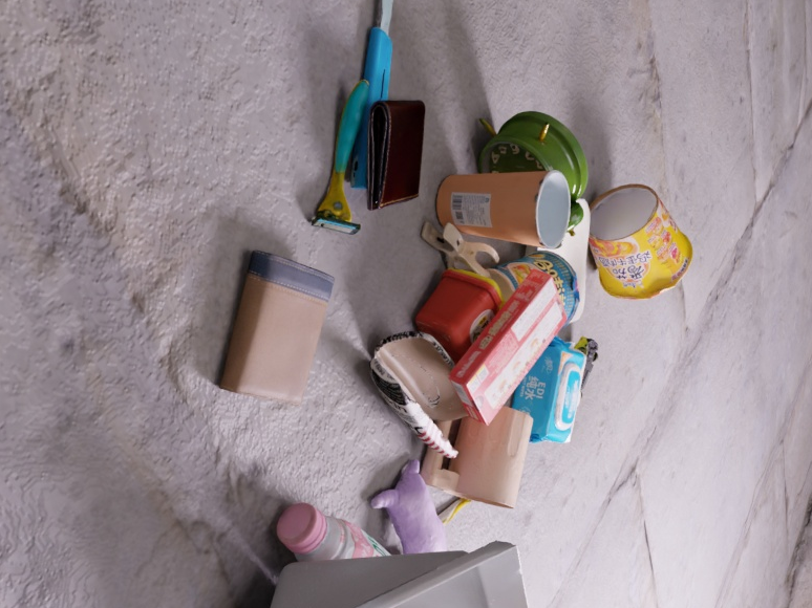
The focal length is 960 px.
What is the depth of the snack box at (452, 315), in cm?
100.1
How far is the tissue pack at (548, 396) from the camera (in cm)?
122.1
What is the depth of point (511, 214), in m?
0.946
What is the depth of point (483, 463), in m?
1.024
